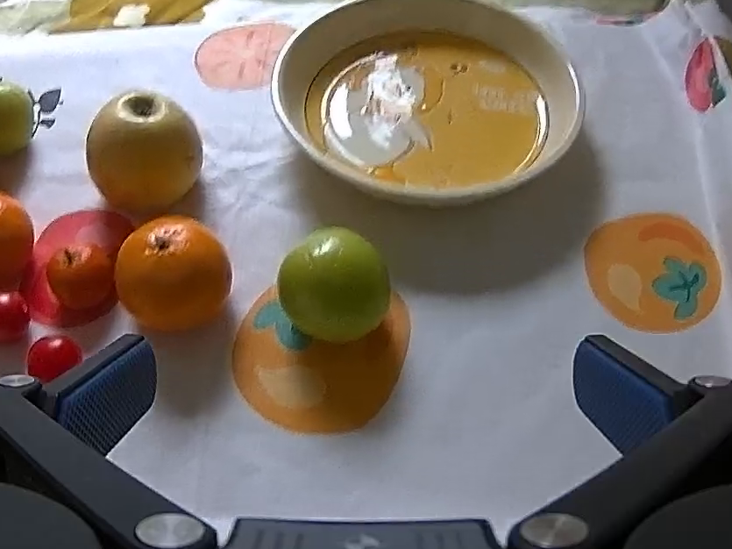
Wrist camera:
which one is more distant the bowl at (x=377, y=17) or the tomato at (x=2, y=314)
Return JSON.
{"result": "bowl"}

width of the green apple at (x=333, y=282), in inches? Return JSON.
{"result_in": 2}

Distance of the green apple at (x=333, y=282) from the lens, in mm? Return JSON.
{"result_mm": 299}

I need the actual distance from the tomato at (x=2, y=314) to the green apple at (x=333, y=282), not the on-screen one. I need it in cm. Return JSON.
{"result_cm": 18}

